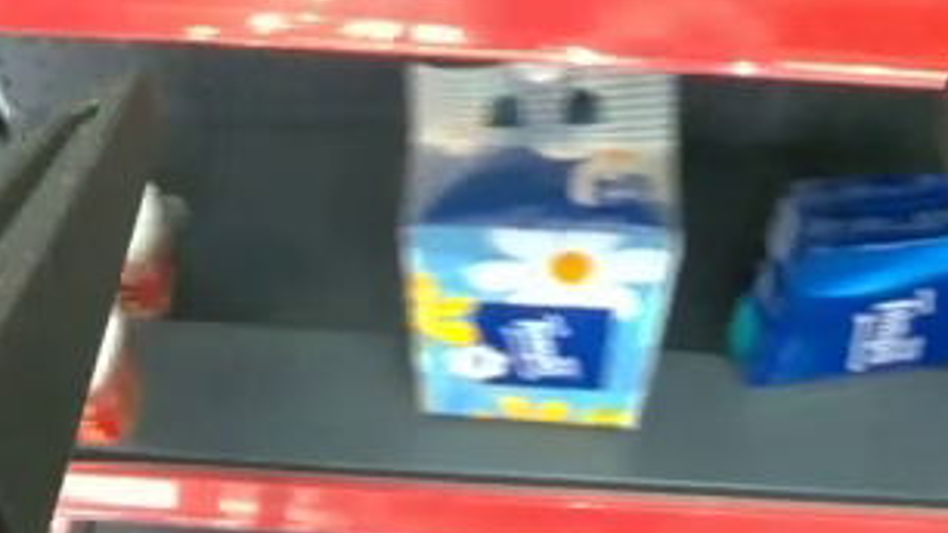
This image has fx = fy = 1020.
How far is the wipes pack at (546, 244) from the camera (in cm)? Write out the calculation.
Real span ≈ 14.0 cm
Opposite edges: (402, 238), (681, 251)
Span in pixels = √((681 - 402)² + (251 - 238)²) = 279 px
Depth = focal length × real span / span in pixels = 1020 × 14.0 / 279 = 51.2 cm
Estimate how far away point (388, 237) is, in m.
0.76
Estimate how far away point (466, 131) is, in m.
0.52
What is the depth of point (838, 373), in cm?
66.8
